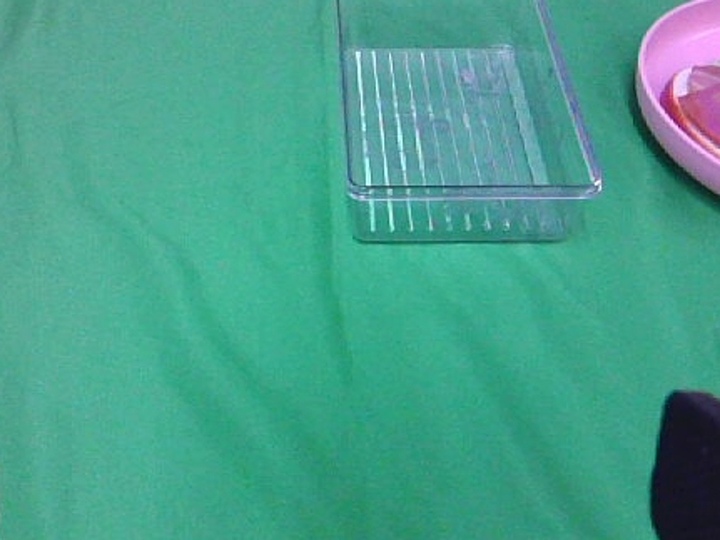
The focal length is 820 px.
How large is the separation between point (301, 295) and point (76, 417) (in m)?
0.126

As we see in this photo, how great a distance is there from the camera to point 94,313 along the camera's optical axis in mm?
419

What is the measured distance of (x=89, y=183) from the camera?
0.473 metres

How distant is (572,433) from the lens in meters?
0.397

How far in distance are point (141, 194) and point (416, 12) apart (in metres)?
0.236

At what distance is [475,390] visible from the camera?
0.407 meters

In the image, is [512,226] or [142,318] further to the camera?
[512,226]

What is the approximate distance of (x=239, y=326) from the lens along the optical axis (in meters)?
0.419

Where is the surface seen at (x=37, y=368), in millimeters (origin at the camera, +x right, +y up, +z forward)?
(-157, -48, 398)

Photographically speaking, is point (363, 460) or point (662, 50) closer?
point (363, 460)

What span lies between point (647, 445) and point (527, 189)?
13.9 cm

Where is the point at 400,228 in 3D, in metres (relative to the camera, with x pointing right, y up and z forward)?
(0.022, 0.023, 0.461)

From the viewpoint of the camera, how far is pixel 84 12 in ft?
1.865

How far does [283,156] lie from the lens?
0.495m

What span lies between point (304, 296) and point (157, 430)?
102mm

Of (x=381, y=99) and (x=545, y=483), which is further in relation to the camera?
(x=381, y=99)

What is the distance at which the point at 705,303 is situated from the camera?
1.473ft
